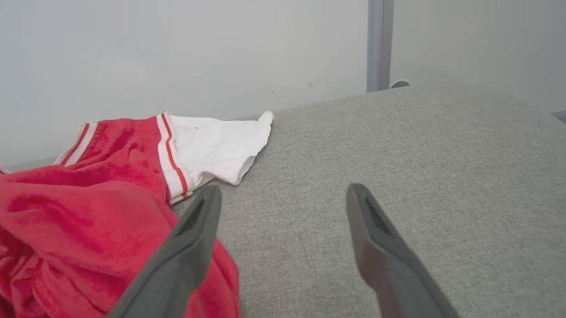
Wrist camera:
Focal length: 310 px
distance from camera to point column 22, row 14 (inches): 15
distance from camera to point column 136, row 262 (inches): 6
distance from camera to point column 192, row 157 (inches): 11
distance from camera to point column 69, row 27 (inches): 16
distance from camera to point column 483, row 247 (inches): 8
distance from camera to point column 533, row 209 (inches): 8
